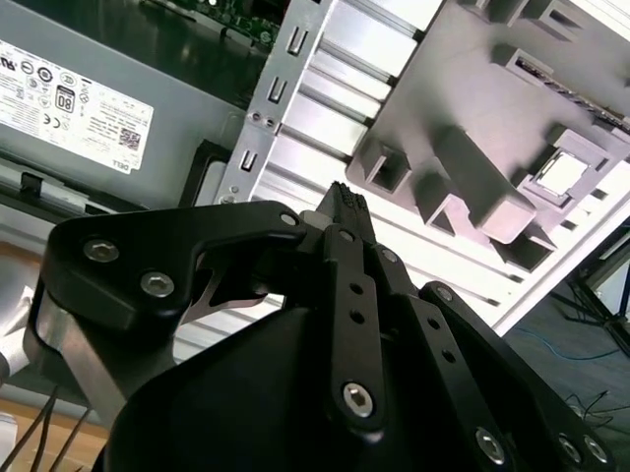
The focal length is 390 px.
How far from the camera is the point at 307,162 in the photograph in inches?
14.73

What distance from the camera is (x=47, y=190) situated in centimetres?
21.0

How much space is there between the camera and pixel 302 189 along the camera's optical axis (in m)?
0.390

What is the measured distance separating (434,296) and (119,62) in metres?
0.176

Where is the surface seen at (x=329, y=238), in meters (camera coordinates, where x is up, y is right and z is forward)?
(-0.001, 0.004, 0.115)

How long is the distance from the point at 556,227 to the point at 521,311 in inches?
4.64

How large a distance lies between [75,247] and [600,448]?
0.113 metres

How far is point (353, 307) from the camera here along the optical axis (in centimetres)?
8.6

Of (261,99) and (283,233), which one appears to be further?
(261,99)

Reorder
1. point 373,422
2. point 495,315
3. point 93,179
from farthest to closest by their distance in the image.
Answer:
point 495,315
point 93,179
point 373,422

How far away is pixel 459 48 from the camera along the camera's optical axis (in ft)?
1.018

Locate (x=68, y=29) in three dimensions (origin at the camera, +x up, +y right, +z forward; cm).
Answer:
(9.4, -11.3, 17.7)

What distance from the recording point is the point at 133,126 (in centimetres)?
19.9

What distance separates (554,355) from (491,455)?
6.654ft

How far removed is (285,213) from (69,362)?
67 mm

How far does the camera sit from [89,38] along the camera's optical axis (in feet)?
0.586

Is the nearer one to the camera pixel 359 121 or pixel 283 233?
pixel 283 233

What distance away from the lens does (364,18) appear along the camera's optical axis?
0.307m

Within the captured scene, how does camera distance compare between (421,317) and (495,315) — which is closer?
(421,317)

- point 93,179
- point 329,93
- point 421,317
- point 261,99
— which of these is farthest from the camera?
point 329,93

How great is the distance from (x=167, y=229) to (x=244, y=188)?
4.49 inches

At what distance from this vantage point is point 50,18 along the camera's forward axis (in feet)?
0.577

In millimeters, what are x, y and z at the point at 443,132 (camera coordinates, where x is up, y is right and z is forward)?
(91, 116, 347)
